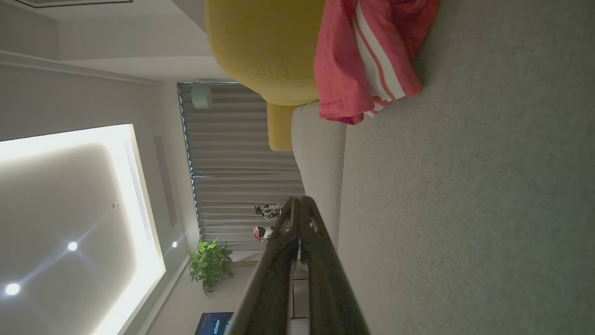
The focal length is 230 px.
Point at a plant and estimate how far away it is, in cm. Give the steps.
Position in the image: (209, 258)
Edge pixels: (197, 247), (222, 278)
Size in the image = √((222 - 197)² + (278 - 247)²) = 40 px
True size ≈ 64.9 cm
Distance from the camera = focal length × true size / size in the image = 230 × 64.9 / 40 = 373.2 cm
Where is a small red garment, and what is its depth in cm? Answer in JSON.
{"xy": [374, 30], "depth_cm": 16.7}
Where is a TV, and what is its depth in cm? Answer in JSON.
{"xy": [211, 318], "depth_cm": 298.6}
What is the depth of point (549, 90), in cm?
9.9
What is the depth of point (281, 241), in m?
0.079
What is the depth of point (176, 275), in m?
3.777
